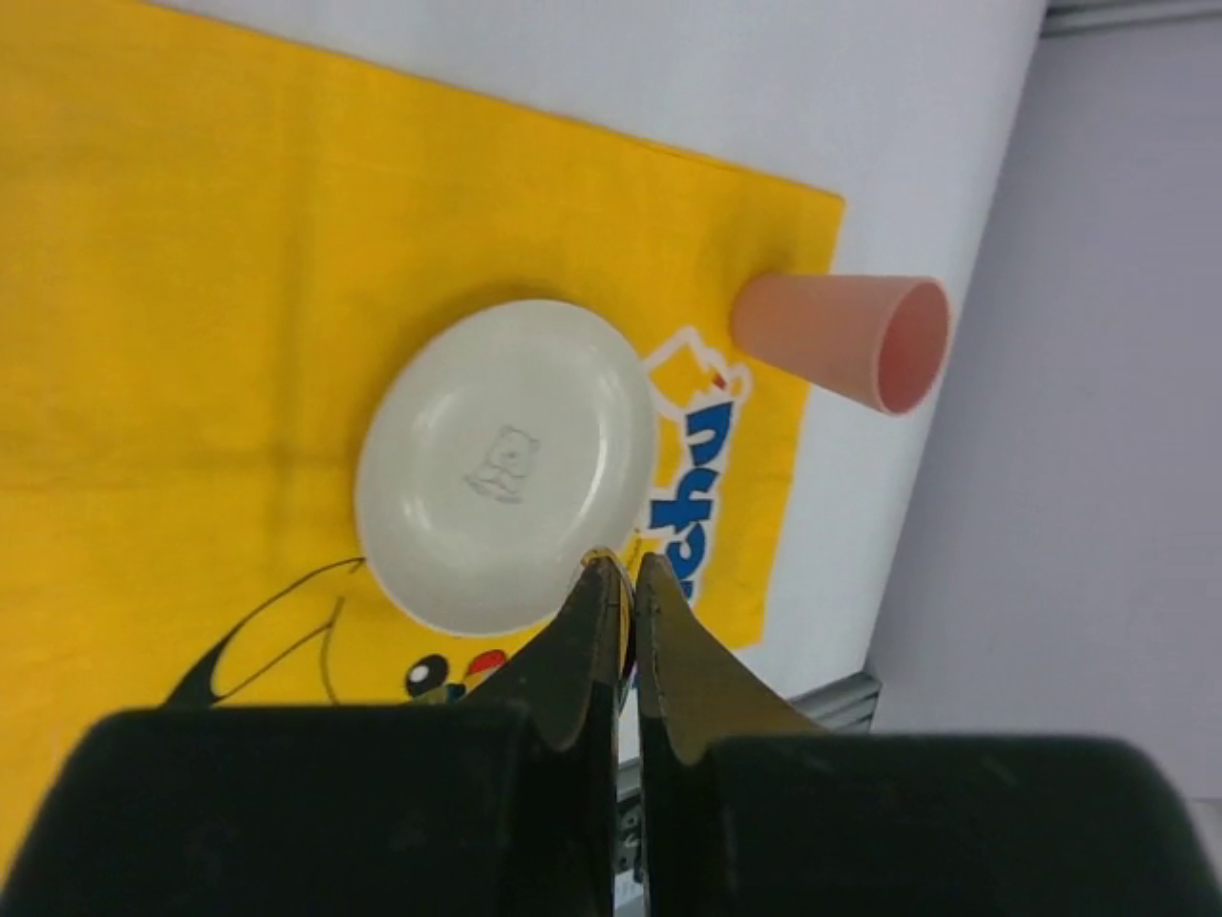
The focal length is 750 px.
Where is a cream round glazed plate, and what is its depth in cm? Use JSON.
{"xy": [506, 457], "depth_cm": 43.9}
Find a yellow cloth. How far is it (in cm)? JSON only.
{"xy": [249, 218], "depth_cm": 31.7}
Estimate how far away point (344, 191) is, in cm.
33.9
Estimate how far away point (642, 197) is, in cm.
44.8
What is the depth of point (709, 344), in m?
0.524
